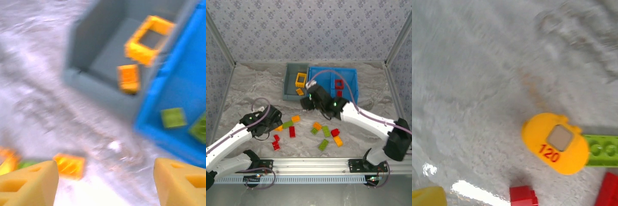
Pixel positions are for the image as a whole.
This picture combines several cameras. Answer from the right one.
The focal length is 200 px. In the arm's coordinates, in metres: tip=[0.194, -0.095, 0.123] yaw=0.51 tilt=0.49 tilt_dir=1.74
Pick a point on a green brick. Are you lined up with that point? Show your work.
Green brick: at (612, 151)
Where the gripper would land: (517, 159)
Error right in the image ≈ 0.096 m
Error up in the image ≈ 0.008 m
Image right, in the arm's axes = (cos(yaw), sin(yaw)) = (cos(0.51), sin(0.51)) = (0.873, 0.488)
Image up, in the arm's axes = (-sin(yaw), cos(yaw)) = (-0.488, 0.873)
Move = error right × image right + error up × image up = 0.096 × (0.873, 0.488) + 0.008 × (-0.488, 0.873) = (0.080, 0.054) m
New position = tip + move = (0.194, -0.095) + (0.080, 0.054) = (0.274, -0.041) m
Distance to move = √(0.080² + 0.054²) = 0.097 m
Lined up (within 0.02 m)? 0.097 ≥ 0.02, so no
